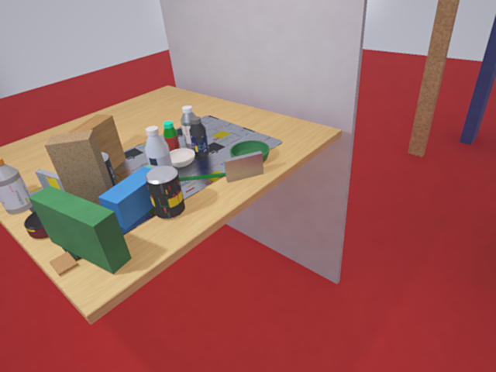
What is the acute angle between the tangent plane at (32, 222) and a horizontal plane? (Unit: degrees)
0°.
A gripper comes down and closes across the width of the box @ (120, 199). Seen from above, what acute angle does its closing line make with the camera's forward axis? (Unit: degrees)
60°.
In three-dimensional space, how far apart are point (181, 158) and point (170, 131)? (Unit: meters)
0.088 meters.
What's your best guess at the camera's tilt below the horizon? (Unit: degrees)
34°.
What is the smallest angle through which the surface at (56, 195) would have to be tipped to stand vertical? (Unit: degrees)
90°.
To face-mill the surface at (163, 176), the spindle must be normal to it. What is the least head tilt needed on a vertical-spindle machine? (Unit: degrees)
1°.
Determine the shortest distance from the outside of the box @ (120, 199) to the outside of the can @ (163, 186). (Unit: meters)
0.013 meters.
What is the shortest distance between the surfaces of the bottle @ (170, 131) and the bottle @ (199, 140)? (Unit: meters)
0.044 meters.
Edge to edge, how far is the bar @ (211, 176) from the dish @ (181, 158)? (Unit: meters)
0.051 meters.
